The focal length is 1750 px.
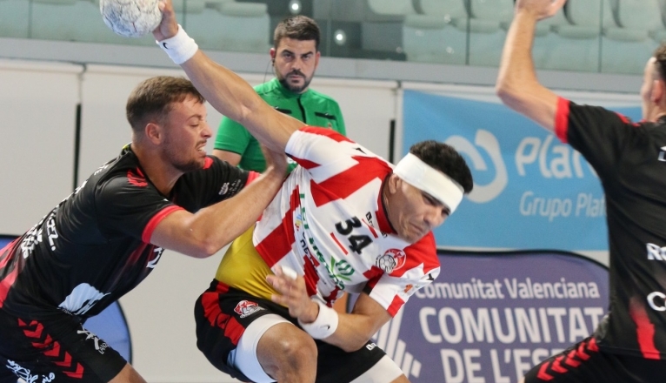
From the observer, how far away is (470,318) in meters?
12.9

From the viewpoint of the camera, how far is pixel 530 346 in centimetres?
1322

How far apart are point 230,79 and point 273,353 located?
1.13 metres

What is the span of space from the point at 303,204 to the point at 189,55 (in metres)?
0.88

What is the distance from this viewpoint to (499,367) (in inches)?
514

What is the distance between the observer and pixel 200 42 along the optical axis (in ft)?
42.5

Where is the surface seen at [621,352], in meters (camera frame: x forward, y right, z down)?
(6.23, 1.03, 0.57)

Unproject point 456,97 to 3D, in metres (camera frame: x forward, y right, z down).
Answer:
(13.02, 0.92, -0.70)

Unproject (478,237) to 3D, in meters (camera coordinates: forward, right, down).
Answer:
(13.04, 1.09, 0.34)

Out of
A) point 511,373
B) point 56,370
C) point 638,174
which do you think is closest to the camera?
point 638,174

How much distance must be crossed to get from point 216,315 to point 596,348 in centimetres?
173

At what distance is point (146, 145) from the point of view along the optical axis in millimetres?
7371

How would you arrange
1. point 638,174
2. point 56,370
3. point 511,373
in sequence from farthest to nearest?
point 511,373 → point 56,370 → point 638,174

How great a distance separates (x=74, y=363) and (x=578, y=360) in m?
2.12

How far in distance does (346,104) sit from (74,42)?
6.53 feet

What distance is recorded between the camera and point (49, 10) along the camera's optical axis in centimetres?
1245

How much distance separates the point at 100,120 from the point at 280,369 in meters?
5.37

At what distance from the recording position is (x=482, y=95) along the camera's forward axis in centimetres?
1312

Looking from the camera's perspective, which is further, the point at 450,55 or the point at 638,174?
the point at 450,55

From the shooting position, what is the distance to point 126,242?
739cm

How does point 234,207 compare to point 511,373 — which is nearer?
point 234,207

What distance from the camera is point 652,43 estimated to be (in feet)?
49.4
